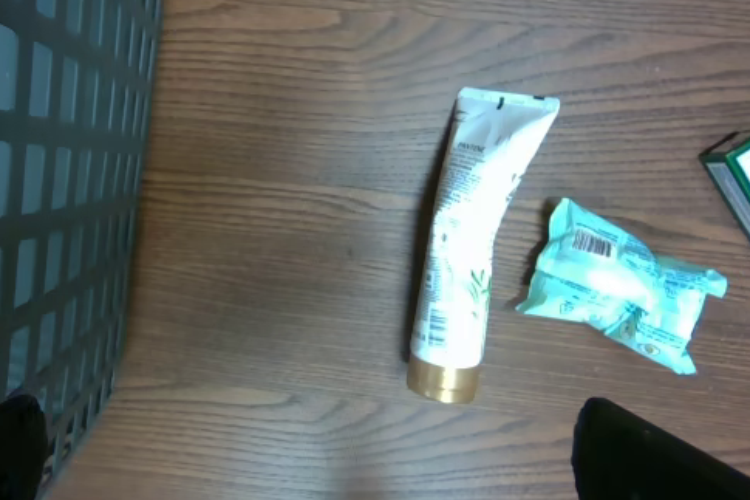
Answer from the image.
<question>If the white tube @ (501, 124) were pushed a little toward the right edge of the frame, would it get farther from the centre?</question>
<answer>Yes.</answer>
<question>When handing tools across in bottom-to-top image order, which of the teal packet @ (620, 290) or the white tube @ (501, 124) passes over first?</question>
<answer>The teal packet.</answer>
<question>On which side should I place a label so it stays clear of the white tube @ (501, 124), left or right?</question>
<answer>Left.</answer>
<question>Would it be wrong to say the part of the small green-bordered cardboard box @ (749, 163) is in the right half of the picture?</question>
<answer>No.</answer>
<question>Reading the picture as a north-up map, is the white tube @ (501, 124) further north than the teal packet @ (620, 290)?</question>
<answer>Yes.</answer>
<question>Gripper yanks the teal packet @ (620, 290) sideways, camera view: which way does it go, left or right?</question>
<answer>Left.</answer>
